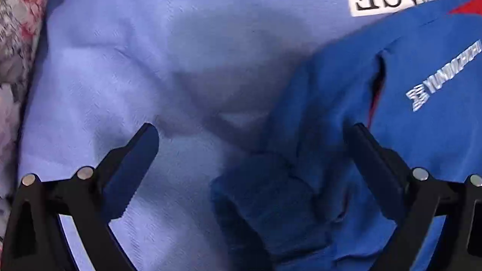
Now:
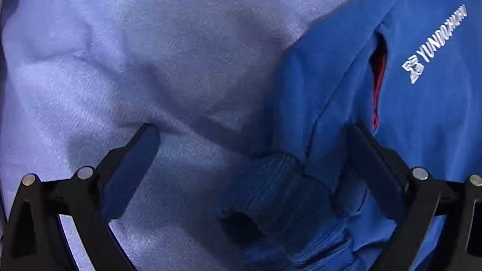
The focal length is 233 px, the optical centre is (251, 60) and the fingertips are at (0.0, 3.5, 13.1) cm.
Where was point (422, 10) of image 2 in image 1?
[432, 42]
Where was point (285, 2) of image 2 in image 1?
[303, 25]
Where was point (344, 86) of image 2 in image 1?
[343, 102]
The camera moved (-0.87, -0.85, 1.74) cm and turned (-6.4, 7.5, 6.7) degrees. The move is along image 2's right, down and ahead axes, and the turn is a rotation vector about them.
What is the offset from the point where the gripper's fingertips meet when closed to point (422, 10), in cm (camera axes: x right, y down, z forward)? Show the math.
Same point in image 1: (432, 42)
Lens distortion: too large to triangulate
Depth ~ 13.9 cm
Right of the camera ~ 13.0 cm
Down from the camera ~ -3.8 cm
Offset = (right, down, depth) - fingertips = (13.0, -3.8, 13.9) - (0.0, 3.5, 13.1) = (13.0, -7.3, 0.8) cm
Would the fingertips close on that exact spot? no
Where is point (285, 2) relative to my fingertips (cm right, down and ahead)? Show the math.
Same point in image 1: (303, 25)
Lens distortion: small
Without the rotation = (303, 25) rotated by (6.4, -7.5, -6.7) degrees = (267, -5)
Shift in x = 267 - 285 = -18 px
Pixels from centre = 267 - 251 = 16 px
Depth = (focal length * move right - pixels from centre * move ahead) / shift = (233 * (-0.87) - 16 * 1.74) / (-18) = (-202.71 - 27.84) / (-18) = -230.55 / (-18) = 12.8 cm
Right of the camera = (x - centre x) * depth / focal length = (285 - 251) * 12.8 / 233 = 1.9 cm
Down from the camera = (y - centre y) * depth / focal length = (2 - 60) * 12.8 / 233 = -3.2 cm
Offset = (right, down, depth) - fingertips = (1.9, -3.2, 12.8) - (0.0, 3.5, 13.1) = (1.9, -6.7, -0.3) cm
Would the fingertips close on that exact spot? no
